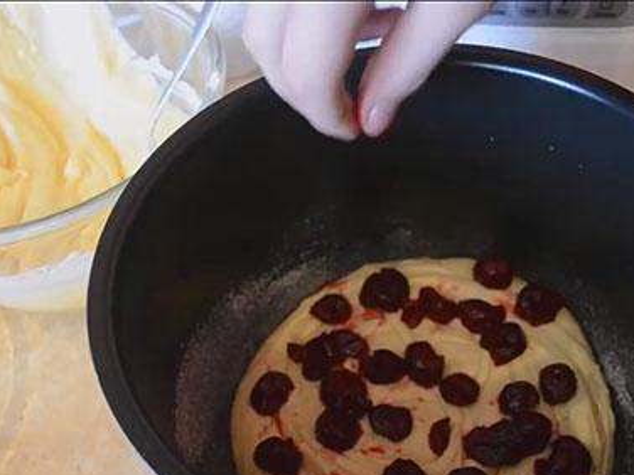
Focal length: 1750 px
Query: Of the spot at (88, 2) and the cherry on batter at (565, 464), which one is farther from the camera?
Result: the spot at (88, 2)
Query: what's the real distance the cherry on batter at (565, 464) to the spot at (439, 339)
Result: approx. 93 millimeters
Query: distance the yellow batter layer at (427, 410) and the spot at (461, 73)
Result: approx. 142 millimeters
Query: Distance of the yellow batter layer at (427, 410) from the lens?
Result: approx. 735 millimeters
Query: Work out how far the spot at (208, 201) is from the camera's viewpoint.
Result: approx. 708 millimeters
Query: How far is the spot at (461, 73) from me, looking through this camera?
Result: approx. 701 millimeters
Query: How far from the camera would you say the spot at (439, 339) is?
Result: approx. 761 millimeters
